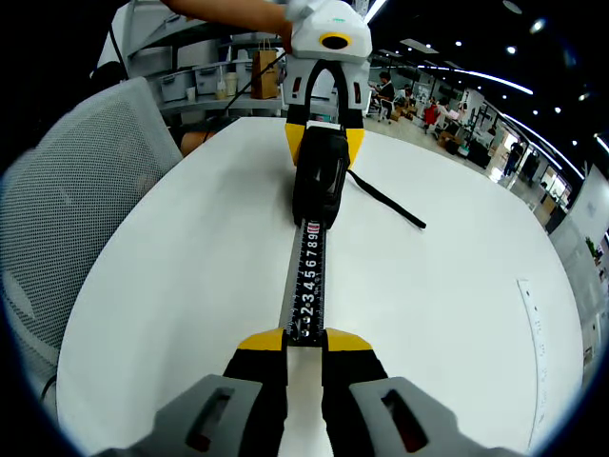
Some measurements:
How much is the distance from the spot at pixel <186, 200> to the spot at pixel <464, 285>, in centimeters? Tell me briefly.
roughly 35.3 cm
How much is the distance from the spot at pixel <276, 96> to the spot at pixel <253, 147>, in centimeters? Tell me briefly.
roughly 78.0 cm
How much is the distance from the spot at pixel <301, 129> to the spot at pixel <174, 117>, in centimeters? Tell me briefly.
roughly 185.5 cm
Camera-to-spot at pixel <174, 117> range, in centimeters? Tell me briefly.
126.5 cm from the camera.
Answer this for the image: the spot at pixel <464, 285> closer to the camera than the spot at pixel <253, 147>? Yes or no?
yes
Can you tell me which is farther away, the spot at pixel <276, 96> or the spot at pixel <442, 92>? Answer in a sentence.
The spot at pixel <442, 92> sits farther back.
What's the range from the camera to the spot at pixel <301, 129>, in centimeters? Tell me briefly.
Somewhere near 19.4 cm.
